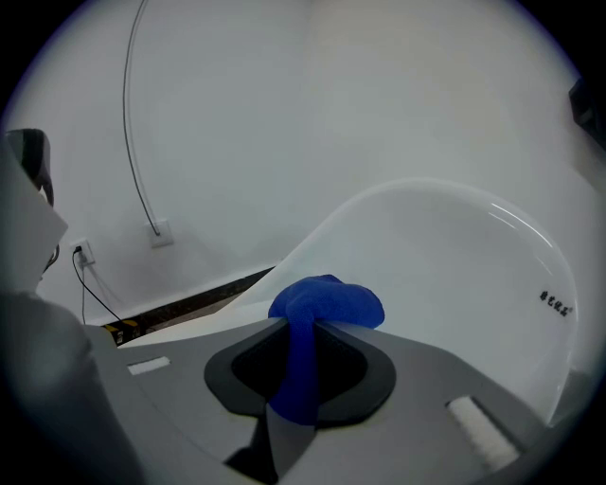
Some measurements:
Q: Estimate how far from the lens pixel <299, 305> is. Give it in centimetres. Use a full sentence.
A: Pixel <299, 305> is at a depth of 10.1 cm.
Q: Please report the distance between the lens and pixel <341, 265>. Give it in centimetres. Use a full sentence.
A: Relative to the camera, pixel <341, 265> sits at a depth of 18.9 cm.
Q: Depth reading at pixel <225, 320>? Give it in centimetres. Use a full sentence.
A: The z-distance from the camera to pixel <225, 320> is 15.3 cm.
Q: Tell which is farther away: pixel <418, 156> or pixel <304, 330>. Use a full sentence.
A: Comparing how far pixel <418, 156> and pixel <304, 330> are from the camera, the farther is pixel <418, 156>.
